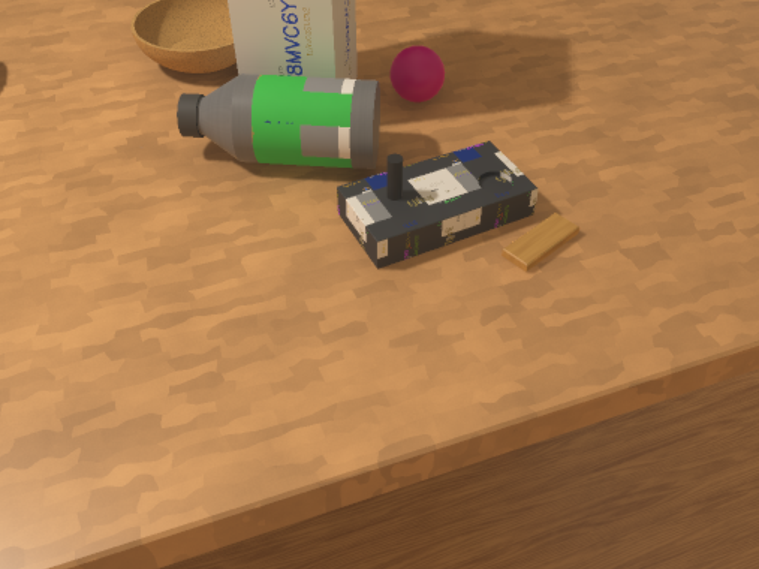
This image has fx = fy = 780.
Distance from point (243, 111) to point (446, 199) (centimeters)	14.7 centimeters
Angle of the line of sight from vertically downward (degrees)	45°
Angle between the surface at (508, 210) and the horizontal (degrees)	90°
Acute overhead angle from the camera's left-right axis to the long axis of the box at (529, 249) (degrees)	42°
